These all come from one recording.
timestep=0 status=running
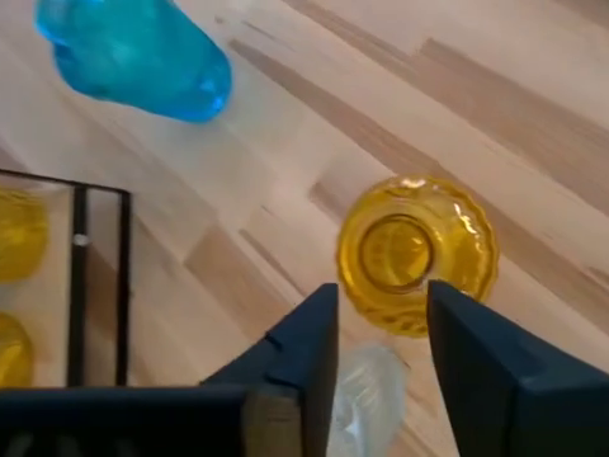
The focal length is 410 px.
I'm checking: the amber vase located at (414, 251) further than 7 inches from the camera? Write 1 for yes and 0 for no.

0

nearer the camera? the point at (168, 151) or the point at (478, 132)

point at (478, 132)

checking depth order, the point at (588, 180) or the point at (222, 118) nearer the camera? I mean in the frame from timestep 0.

point at (588, 180)

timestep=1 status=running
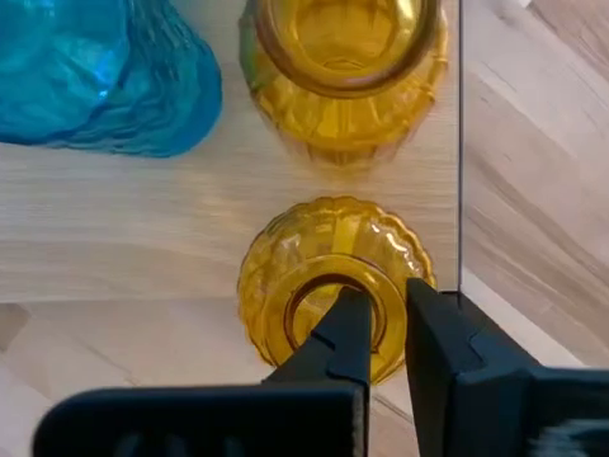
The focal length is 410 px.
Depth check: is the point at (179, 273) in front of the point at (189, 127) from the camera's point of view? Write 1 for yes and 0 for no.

0

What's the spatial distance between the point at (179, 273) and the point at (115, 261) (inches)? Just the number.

1.2

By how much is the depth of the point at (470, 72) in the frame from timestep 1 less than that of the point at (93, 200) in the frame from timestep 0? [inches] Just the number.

4.3

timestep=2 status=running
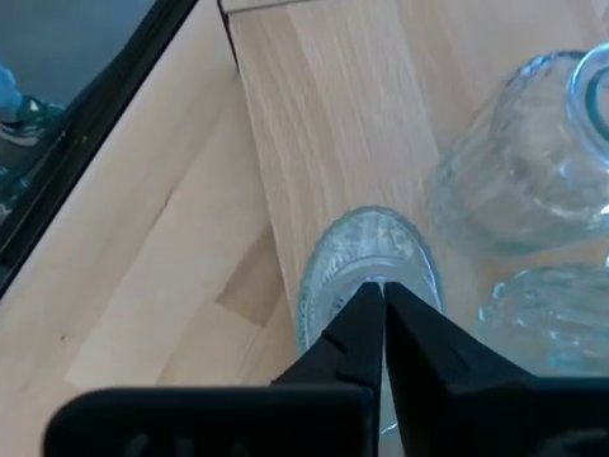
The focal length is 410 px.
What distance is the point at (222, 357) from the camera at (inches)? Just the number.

9.0

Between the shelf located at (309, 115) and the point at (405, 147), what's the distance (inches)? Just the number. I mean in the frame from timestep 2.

2.0

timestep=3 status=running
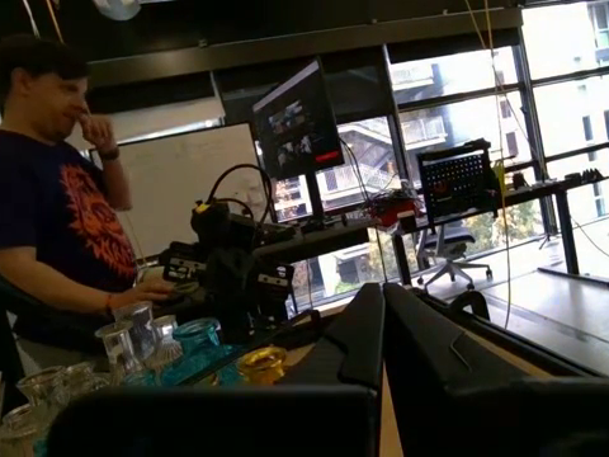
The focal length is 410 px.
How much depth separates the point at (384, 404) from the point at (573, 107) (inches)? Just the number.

121.4

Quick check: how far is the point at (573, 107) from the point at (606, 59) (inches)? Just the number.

22.7

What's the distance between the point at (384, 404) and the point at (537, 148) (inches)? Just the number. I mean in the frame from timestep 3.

148.1

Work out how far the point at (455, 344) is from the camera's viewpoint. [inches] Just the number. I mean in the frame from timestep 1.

2.7

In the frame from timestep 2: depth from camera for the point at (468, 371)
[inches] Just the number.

2.3

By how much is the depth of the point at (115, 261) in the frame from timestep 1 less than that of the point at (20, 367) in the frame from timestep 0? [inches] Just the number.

2.7

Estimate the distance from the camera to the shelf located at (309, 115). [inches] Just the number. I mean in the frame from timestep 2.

8.1

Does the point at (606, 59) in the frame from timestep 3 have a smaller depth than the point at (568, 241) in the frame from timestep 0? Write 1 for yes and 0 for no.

0

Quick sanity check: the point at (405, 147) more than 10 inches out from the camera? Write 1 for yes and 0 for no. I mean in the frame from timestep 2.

0

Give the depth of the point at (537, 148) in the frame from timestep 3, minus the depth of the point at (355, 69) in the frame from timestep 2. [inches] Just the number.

131.3

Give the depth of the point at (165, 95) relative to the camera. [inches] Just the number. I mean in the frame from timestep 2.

10.1

